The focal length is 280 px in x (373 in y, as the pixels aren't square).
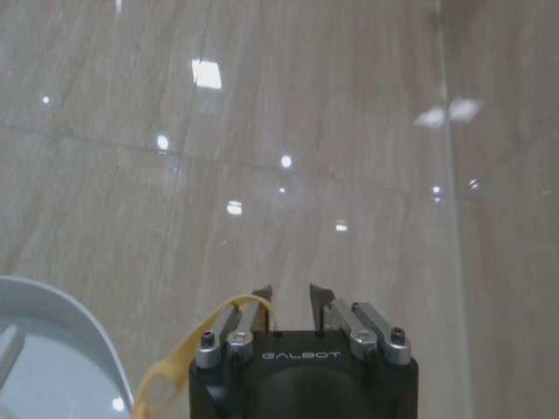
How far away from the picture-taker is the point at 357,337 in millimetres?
127

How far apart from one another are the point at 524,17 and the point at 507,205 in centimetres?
18.8

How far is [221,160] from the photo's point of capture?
1.612 feet

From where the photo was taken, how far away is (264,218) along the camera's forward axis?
463 mm

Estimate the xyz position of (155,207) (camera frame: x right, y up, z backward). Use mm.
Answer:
(-209, 8, -461)

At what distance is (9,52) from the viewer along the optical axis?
529 millimetres

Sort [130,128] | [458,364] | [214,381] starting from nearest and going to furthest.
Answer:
[214,381] < [458,364] < [130,128]

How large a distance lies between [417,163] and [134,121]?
51.2 centimetres

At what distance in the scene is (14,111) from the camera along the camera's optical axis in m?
0.50

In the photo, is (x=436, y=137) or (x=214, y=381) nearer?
(x=214, y=381)

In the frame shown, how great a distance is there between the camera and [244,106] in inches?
20.65

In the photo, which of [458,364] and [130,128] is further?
[130,128]

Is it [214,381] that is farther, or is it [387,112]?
[387,112]

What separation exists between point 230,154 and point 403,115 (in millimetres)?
329

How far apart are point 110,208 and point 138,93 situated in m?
0.17

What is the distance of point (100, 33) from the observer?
554 millimetres

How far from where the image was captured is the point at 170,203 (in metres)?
0.46

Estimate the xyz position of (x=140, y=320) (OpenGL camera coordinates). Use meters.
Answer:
(-0.208, -0.118, -0.407)

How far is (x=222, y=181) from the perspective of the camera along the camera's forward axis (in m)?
0.48

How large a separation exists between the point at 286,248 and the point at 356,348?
326 millimetres

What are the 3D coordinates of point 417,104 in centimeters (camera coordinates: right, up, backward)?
(26.1, 15.8, -54.0)

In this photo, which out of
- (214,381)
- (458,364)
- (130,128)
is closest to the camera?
(214,381)

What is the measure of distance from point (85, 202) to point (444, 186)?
1.993 ft
